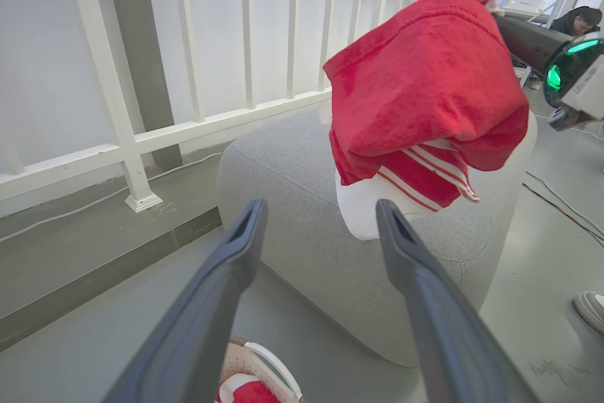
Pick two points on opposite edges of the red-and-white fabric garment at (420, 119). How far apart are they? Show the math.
Physical size ~ 16.3 cm
Opposite edges: (386, 21), (450, 203)
Apparent size = sqrt((450 - 386)**2 + (203 - 21)**2) = 193 px
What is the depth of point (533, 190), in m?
1.20
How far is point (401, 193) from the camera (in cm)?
25.6
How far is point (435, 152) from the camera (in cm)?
23.2
